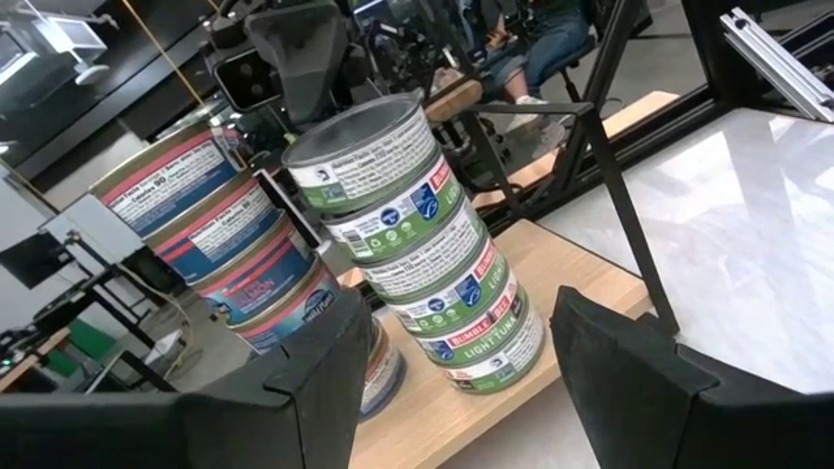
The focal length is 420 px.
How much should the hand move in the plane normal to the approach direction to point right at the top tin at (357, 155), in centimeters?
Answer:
Left by 4.2 cm; up by 2.2 cm.
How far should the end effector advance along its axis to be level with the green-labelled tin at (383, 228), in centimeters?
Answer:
11.7 cm.
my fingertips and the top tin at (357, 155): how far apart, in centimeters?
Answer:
12.6 cm.
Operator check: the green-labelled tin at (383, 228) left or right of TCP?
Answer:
Left.
